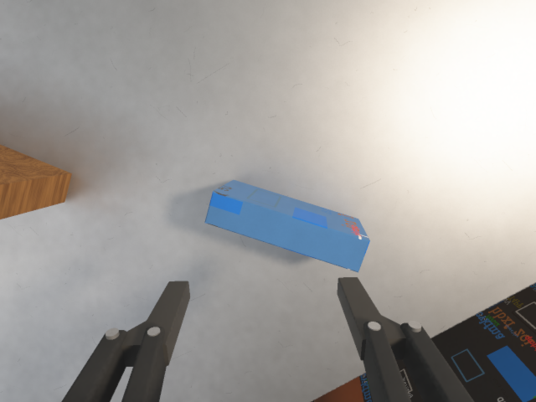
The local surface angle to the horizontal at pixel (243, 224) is 0°.
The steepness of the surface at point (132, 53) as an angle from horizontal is 0°.
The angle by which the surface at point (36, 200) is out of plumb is 0°.
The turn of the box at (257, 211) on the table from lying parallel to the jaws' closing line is 17°.
